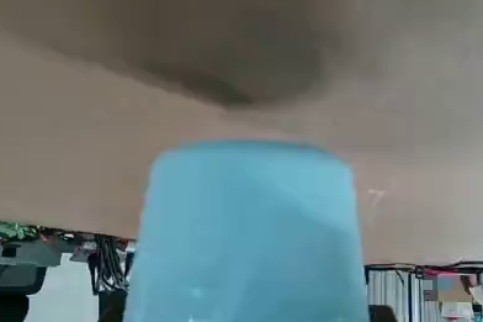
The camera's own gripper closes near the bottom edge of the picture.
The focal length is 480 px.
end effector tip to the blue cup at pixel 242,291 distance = 5.8 centimetres
